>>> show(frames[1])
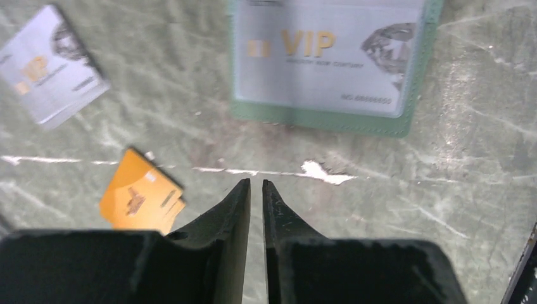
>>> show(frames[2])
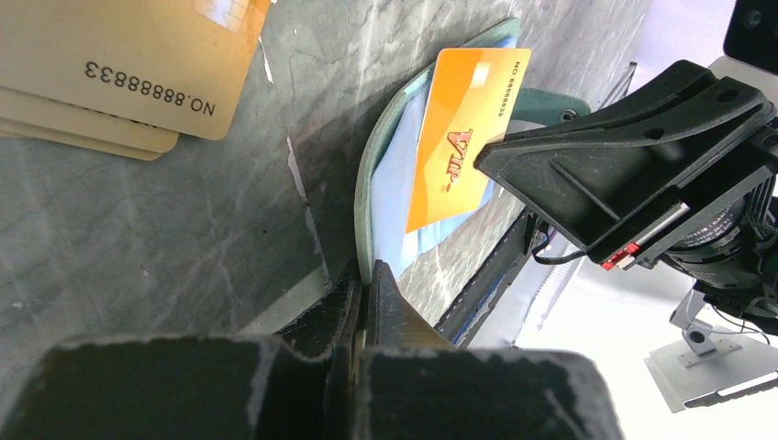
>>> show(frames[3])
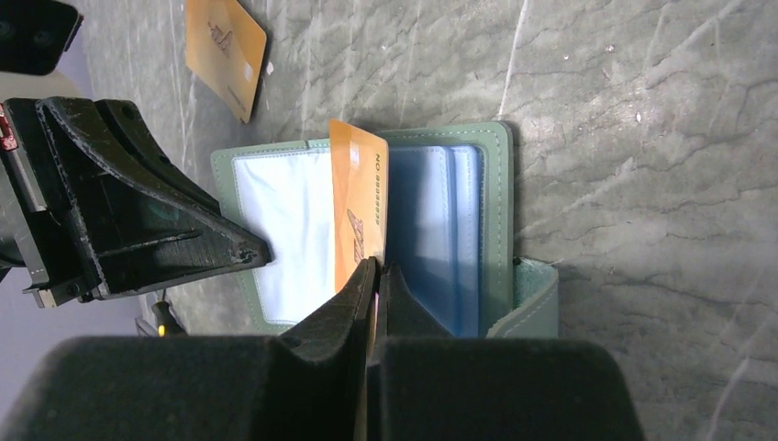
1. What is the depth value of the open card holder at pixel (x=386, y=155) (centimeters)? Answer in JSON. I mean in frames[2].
{"value_cm": 14.2}
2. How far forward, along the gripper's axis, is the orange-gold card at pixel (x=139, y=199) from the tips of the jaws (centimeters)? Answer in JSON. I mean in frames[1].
{"value_cm": 3.5}
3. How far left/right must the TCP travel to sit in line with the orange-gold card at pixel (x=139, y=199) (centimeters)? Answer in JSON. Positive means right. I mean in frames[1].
{"right_cm": -10.4}
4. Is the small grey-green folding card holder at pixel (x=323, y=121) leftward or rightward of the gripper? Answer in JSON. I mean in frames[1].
{"value": "right"}
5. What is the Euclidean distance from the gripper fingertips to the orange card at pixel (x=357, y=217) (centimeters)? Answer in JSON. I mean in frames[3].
{"value_cm": 2.1}
